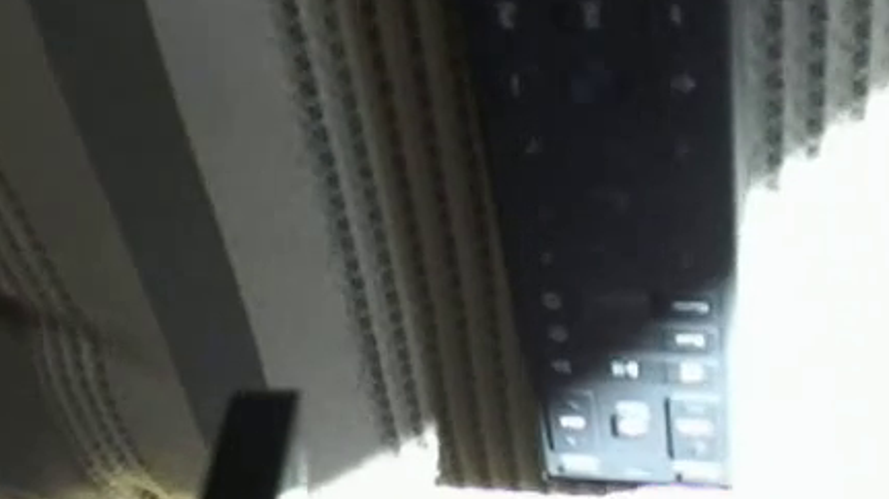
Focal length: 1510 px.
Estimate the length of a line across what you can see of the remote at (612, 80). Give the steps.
Actual size ≈ 4.0 cm
Opposite edges: (478, 88), (729, 74)
Apparent size = √((729 − 478)² + (88 − 74)²) = 251 px
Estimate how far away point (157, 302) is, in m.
0.331
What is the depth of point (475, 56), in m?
0.245
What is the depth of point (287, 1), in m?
0.259
